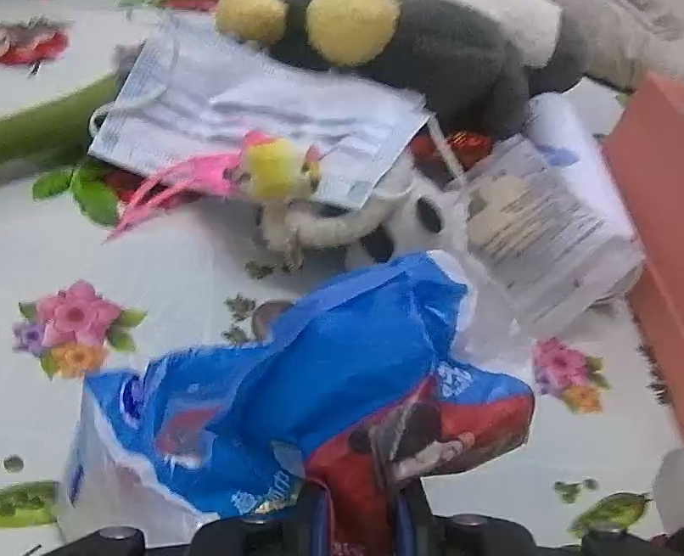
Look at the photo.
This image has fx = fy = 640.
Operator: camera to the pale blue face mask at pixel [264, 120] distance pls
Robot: 34.1 cm
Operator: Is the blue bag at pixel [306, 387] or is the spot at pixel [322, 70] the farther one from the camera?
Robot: The spot at pixel [322, 70]
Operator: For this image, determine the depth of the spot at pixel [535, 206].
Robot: 36.4 cm
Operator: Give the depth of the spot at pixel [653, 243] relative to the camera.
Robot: 38.6 cm
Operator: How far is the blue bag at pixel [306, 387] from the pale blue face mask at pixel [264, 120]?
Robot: 22.2 cm
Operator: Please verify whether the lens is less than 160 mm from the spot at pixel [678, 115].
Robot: No
